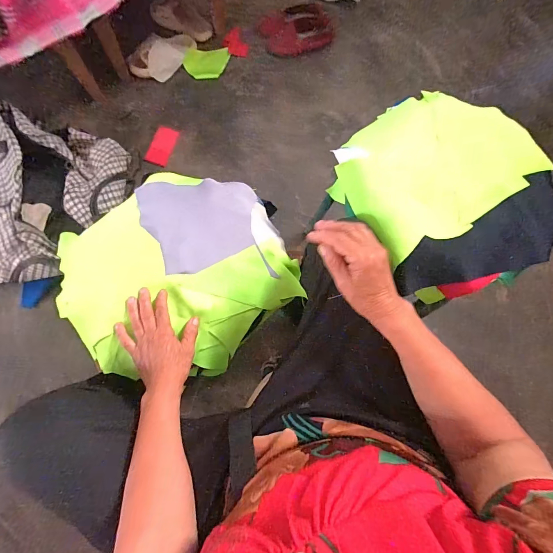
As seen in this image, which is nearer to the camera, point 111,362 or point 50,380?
point 111,362

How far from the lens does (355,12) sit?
3.999 feet

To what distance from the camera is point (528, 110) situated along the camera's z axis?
1302 millimetres

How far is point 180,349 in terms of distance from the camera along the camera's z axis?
49.6 cm

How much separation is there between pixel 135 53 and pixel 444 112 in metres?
0.946

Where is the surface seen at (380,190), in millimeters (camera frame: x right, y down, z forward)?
(159, -132, 503)

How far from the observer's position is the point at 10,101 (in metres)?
0.874

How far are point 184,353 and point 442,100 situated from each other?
1.897ft

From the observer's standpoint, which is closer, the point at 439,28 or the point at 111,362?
the point at 111,362

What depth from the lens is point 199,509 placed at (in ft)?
1.306

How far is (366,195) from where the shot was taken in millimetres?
512

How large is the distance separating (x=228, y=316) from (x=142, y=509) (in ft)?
0.902

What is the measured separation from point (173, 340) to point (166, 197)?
0.264m

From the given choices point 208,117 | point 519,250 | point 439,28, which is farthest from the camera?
point 439,28

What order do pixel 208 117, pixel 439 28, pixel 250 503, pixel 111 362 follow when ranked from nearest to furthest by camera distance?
pixel 250 503 → pixel 111 362 → pixel 208 117 → pixel 439 28

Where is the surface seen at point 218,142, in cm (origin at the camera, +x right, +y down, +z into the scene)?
(-18.4, -42.1, 103.9)

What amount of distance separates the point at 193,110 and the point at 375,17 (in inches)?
31.18

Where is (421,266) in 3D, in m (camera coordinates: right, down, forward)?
(0.213, -0.014, 0.486)

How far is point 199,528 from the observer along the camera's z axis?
0.385 metres

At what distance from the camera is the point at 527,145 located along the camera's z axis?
21.18 inches

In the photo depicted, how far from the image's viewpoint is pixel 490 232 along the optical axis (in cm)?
48.0

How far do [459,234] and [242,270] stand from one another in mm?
334

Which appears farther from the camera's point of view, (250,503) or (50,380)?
(50,380)
